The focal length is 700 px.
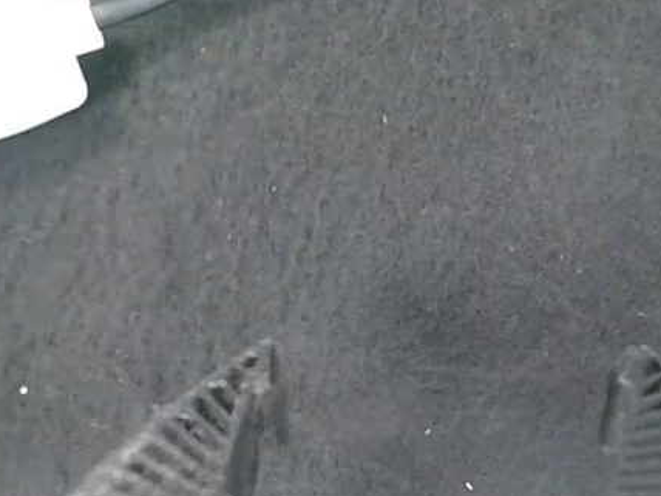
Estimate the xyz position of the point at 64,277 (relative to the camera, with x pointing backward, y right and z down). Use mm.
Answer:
(-159, -60, 7)

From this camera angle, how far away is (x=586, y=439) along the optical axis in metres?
0.16

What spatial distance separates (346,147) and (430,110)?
0.068 ft

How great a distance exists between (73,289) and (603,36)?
0.13m

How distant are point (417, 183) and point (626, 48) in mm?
56

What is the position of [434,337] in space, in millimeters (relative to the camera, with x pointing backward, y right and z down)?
(-160, 24, 21)

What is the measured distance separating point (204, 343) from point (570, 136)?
3.77 inches

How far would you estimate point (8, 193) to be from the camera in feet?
0.52

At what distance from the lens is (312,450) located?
0.16 m

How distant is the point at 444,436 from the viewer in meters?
0.16

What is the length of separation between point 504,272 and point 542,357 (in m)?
0.02

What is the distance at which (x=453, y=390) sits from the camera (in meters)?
0.16

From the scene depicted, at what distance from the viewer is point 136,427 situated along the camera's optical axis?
0.16 metres

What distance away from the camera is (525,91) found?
0.527ft

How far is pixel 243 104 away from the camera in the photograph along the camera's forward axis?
16.0cm

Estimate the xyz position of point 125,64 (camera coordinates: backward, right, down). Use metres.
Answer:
(-0.160, -0.046, -0.041)

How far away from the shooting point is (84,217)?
6.27 inches
